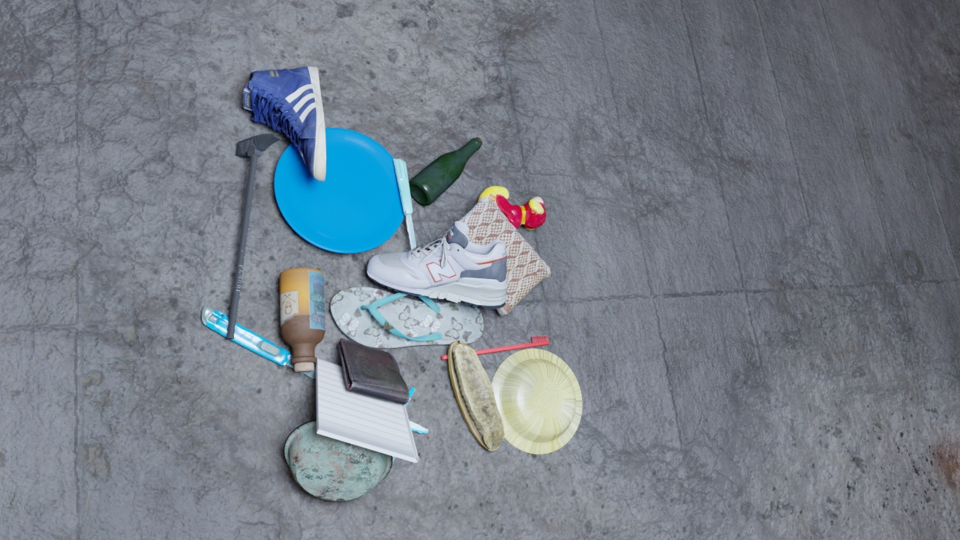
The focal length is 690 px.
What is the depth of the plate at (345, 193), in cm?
116.3
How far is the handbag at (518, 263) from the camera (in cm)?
121.4
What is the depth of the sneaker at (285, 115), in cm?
109.8
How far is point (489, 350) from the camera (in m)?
1.21
